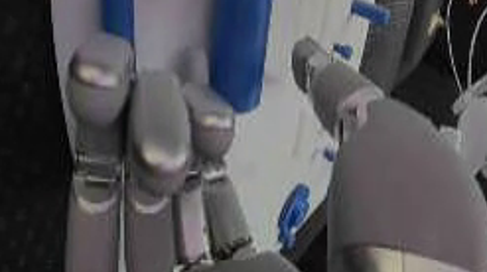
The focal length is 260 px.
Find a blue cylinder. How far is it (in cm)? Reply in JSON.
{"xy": [243, 4], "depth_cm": 12.9}
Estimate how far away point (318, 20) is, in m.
0.242
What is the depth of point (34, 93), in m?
0.092
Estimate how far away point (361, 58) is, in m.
0.389
